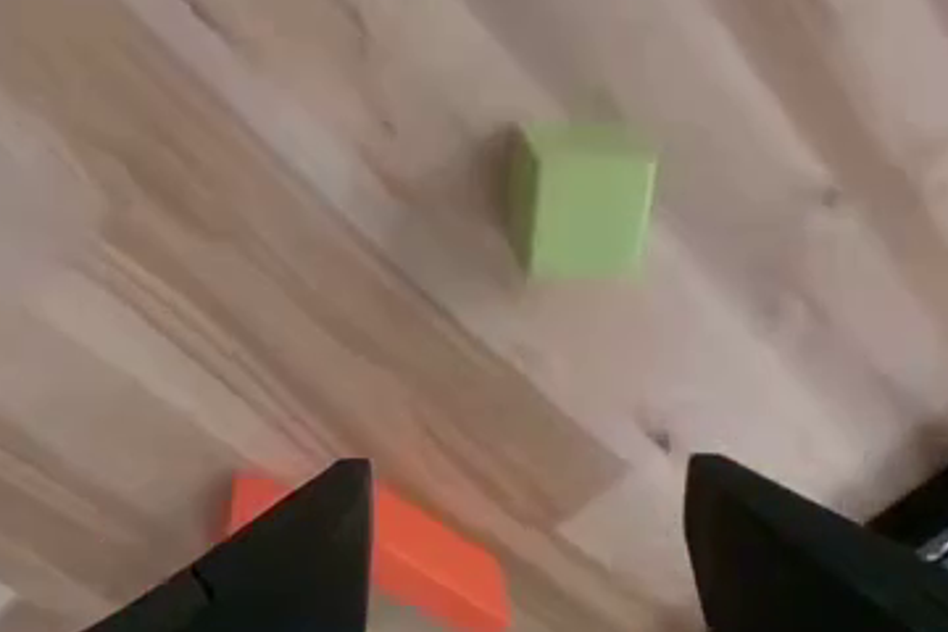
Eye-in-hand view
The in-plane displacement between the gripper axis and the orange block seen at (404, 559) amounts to 0.027 meters to the left and 0.091 meters down.
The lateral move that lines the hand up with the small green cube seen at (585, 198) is 0.019 meters to the right.
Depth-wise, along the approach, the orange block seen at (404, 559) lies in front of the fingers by 0.116 meters.
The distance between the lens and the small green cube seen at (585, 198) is 0.200 meters.
